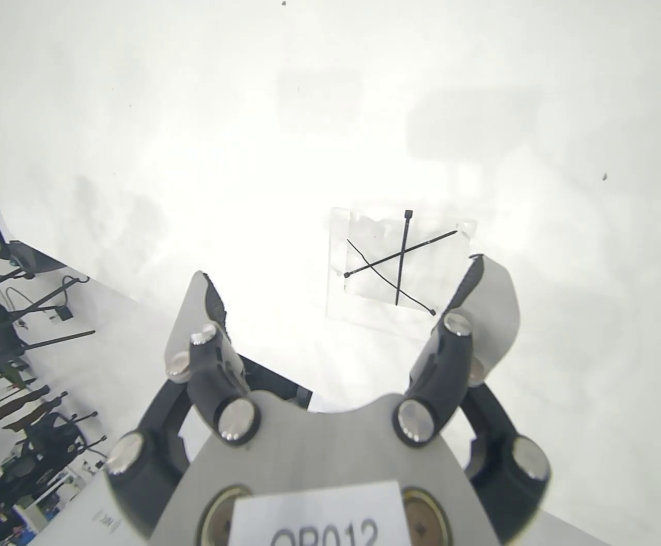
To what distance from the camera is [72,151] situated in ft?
0.985

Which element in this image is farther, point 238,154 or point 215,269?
point 215,269

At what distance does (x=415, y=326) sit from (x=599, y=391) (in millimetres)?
136

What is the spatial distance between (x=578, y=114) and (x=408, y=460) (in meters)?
0.199

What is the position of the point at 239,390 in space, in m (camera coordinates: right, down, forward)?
(-0.028, 0.038, 0.068)

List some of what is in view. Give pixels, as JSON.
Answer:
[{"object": "clear plastic sheet", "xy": [361, 316]}]

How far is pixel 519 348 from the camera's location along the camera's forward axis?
186 mm

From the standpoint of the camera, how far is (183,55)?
0.207 metres

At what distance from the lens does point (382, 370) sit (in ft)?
0.779

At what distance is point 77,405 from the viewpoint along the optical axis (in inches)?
115.39

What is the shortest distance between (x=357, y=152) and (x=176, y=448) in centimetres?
19.4

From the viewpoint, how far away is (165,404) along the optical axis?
7.5 centimetres

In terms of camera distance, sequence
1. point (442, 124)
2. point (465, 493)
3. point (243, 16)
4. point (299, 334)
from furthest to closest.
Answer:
1. point (299, 334)
2. point (243, 16)
3. point (442, 124)
4. point (465, 493)

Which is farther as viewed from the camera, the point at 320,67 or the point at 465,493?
the point at 320,67

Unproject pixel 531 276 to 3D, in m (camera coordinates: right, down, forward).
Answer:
(0.143, 0.011, 0.169)

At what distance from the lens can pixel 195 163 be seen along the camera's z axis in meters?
0.241

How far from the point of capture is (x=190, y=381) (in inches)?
2.77

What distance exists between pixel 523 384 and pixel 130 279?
498 millimetres
